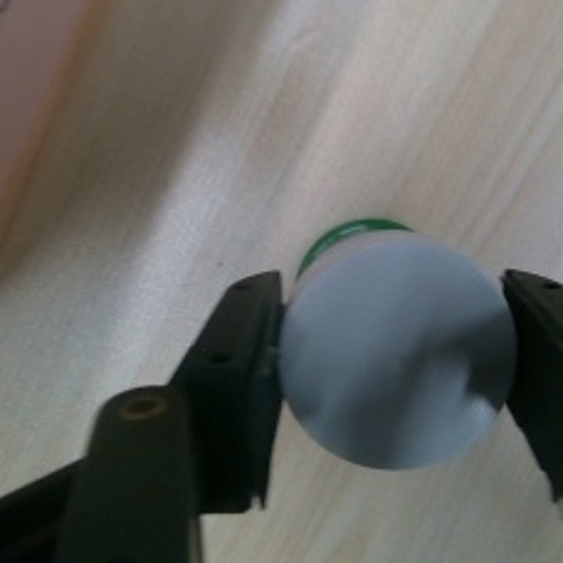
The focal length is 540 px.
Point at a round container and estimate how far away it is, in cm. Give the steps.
Location: (396, 341)
Edge pixels: (290, 303), (502, 402)
Apparent size = √((502 - 290)² + (402 - 303)²) = 234 px
True size ≈ 4.0 cm
Depth = focal length × true size / apparent size = 540 × 4.0 / 234 = 9.2 cm
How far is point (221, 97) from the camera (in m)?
0.132
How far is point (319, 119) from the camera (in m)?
0.135
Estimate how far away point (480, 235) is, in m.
0.144
